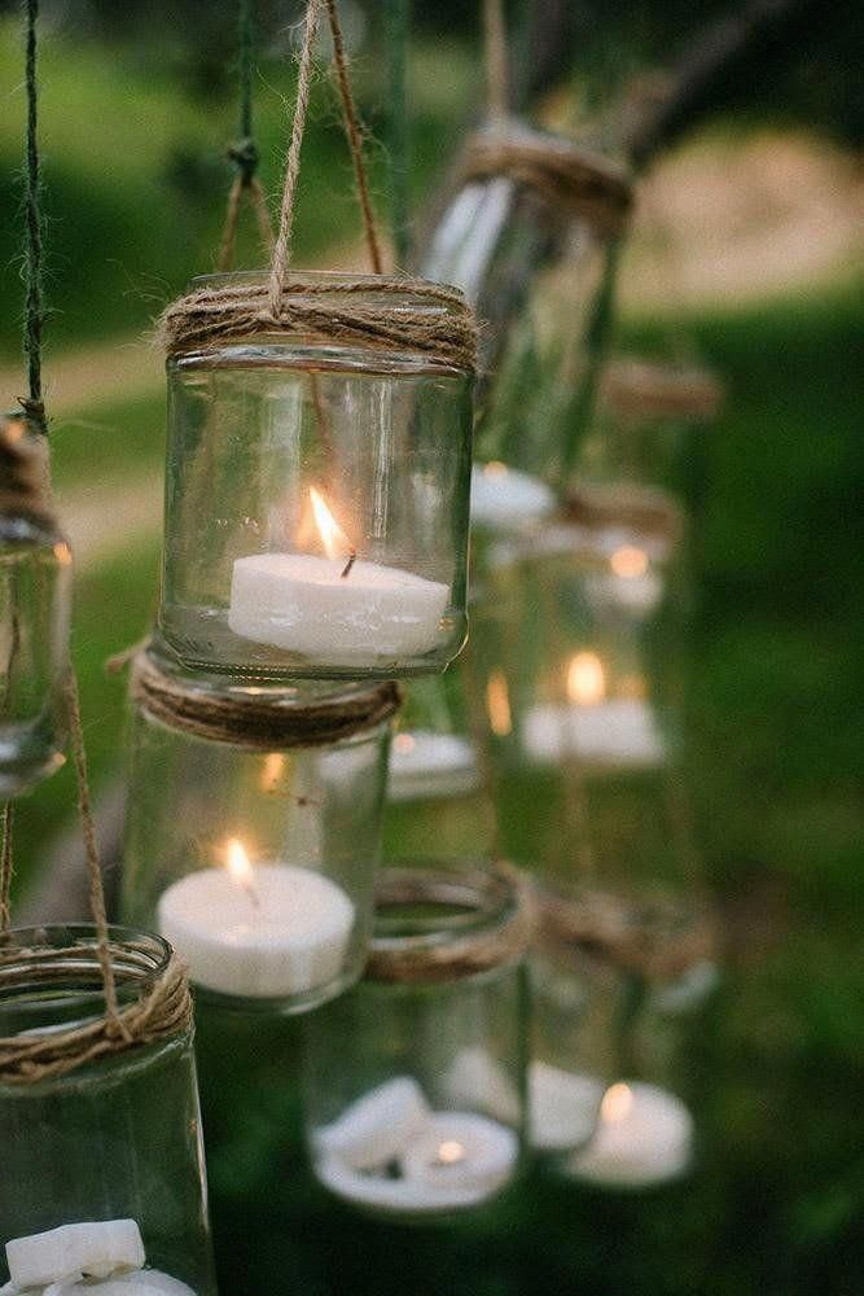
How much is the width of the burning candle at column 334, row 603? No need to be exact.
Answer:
2 inches
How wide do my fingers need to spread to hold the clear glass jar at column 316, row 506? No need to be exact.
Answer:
3 inches
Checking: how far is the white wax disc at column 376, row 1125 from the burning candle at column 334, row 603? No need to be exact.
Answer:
10 inches
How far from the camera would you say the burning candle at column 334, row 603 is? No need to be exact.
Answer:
20 inches
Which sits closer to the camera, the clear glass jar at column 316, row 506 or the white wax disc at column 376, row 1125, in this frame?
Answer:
The clear glass jar
